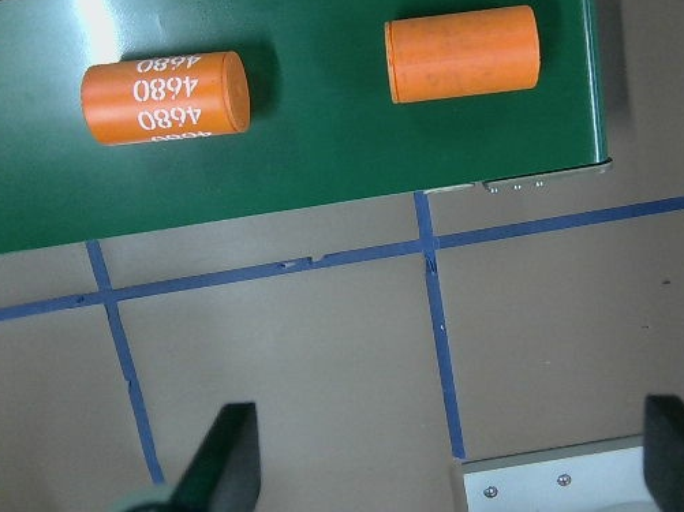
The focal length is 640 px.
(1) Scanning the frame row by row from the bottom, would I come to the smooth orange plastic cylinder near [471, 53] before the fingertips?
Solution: no
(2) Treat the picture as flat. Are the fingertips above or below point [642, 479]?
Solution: above
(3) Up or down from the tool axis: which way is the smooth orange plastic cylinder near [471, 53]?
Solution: up
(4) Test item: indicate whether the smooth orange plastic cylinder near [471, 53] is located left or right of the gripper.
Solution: right
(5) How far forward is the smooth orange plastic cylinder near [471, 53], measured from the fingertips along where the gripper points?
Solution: around 0.198 m
